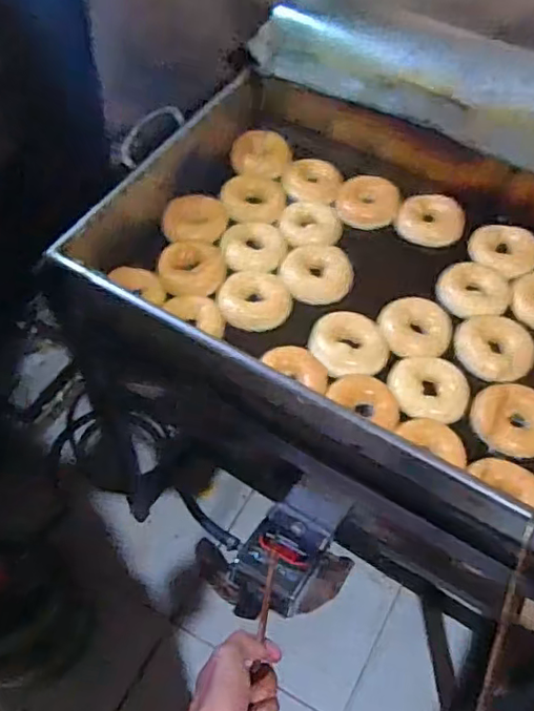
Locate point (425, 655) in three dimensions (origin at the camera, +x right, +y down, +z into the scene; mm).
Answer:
(326, 623, 1273)

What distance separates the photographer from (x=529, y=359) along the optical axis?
83.0cm

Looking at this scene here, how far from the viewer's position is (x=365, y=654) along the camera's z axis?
50.79 inches

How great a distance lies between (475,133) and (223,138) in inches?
14.25

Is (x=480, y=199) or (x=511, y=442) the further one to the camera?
(x=480, y=199)

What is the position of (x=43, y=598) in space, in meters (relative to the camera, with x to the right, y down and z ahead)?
(-0.372, 0.405, 0.992)

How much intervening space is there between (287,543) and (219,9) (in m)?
0.81

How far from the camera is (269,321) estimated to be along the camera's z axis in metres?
0.84

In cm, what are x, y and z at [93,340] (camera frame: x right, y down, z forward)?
(-38.9, -3.0, 139.3)

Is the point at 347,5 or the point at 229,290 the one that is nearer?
the point at 229,290

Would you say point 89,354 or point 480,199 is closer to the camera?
point 480,199

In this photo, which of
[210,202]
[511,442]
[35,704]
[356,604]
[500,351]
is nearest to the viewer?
[511,442]

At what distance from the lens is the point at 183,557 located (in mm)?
1421

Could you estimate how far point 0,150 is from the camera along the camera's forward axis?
37.13 inches

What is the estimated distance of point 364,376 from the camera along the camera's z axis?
0.79 m

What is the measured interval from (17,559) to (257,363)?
557mm

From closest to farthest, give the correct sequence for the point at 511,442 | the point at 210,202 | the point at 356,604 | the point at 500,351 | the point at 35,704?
the point at 511,442 < the point at 500,351 < the point at 210,202 < the point at 35,704 < the point at 356,604

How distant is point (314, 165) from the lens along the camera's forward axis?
101.9cm

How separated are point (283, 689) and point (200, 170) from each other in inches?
39.88

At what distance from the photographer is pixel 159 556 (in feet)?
4.65

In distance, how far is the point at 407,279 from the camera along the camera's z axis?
0.91 m

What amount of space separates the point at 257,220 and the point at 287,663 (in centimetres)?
91.4

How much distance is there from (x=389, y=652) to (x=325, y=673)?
141mm
